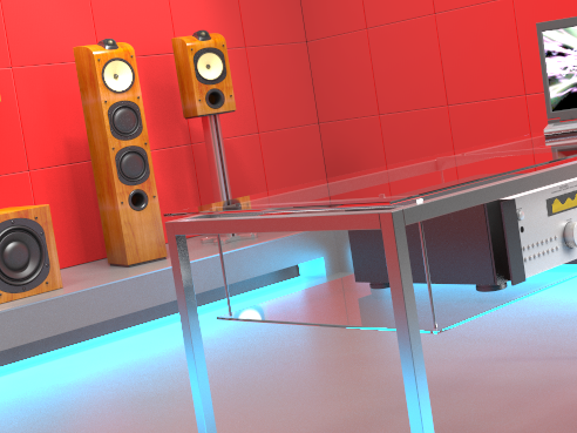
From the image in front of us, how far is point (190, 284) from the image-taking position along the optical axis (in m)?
1.90

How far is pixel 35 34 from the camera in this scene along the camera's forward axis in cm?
505

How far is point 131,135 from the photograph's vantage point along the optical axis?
4780 mm

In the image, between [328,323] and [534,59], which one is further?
[534,59]

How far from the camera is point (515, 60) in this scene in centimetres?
527

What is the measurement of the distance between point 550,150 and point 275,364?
1769mm

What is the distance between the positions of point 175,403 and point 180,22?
291cm

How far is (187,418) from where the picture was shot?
10.1 feet

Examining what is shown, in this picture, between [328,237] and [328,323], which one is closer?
[328,323]

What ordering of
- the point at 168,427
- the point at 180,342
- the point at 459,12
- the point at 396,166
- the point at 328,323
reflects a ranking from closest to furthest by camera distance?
1. the point at 328,323
2. the point at 396,166
3. the point at 168,427
4. the point at 180,342
5. the point at 459,12

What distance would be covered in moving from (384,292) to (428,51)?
3893 millimetres

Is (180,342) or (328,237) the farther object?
(328,237)

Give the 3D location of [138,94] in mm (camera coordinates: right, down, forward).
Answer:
(-691, -565, 4801)

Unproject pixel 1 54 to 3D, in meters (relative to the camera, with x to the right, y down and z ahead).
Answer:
(-1.36, -0.77, 4.93)

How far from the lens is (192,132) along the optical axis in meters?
5.69

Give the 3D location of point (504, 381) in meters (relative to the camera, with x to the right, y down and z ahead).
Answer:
(0.61, 0.47, 2.94)

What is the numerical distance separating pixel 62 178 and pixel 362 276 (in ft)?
11.1

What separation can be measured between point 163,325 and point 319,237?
40.0 inches

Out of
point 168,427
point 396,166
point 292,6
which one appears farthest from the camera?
point 292,6

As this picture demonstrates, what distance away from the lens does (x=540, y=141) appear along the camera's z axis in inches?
92.4

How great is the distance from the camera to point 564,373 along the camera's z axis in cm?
293

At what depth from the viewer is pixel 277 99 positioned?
613cm

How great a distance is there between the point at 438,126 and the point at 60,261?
7.05 feet
